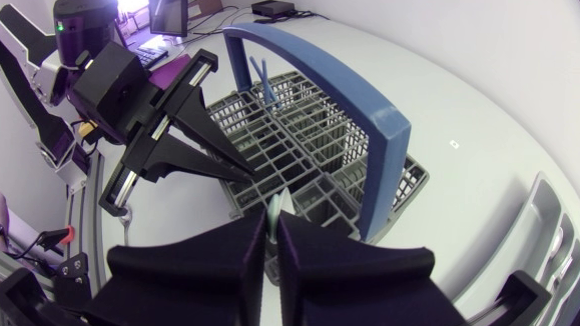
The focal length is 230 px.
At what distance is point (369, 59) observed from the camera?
20.96 inches

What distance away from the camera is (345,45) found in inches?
23.60

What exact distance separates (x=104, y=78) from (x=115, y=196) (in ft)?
0.312

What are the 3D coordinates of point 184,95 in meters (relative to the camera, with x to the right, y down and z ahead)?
(-0.080, -0.052, 0.157)

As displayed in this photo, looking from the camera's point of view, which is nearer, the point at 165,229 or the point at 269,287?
the point at 269,287

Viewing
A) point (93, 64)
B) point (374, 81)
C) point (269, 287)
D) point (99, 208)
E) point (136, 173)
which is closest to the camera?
point (93, 64)

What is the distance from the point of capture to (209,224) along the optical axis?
29.1cm

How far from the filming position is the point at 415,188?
162 mm

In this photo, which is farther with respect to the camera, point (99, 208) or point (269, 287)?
point (99, 208)

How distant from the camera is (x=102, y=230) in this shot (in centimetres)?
29.0

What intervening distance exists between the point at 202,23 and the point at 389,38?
100.5 centimetres

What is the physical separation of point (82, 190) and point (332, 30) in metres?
0.857

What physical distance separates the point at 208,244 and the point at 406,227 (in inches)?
10.66

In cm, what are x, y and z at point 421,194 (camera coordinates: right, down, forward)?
(18.6, 4.5, 28.2)

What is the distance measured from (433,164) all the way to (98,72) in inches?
16.02

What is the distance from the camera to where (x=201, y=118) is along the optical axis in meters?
0.158

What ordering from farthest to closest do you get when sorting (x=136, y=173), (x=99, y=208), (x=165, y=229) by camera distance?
1. (x=99, y=208)
2. (x=165, y=229)
3. (x=136, y=173)

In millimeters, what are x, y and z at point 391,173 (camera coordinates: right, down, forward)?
(46, 5, 97)

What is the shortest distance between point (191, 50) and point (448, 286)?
3.248 ft

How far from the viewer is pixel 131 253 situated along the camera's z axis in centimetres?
3.6

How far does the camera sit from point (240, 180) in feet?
0.555

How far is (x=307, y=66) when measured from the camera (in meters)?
0.103

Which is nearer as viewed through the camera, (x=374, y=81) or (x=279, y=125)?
(x=279, y=125)
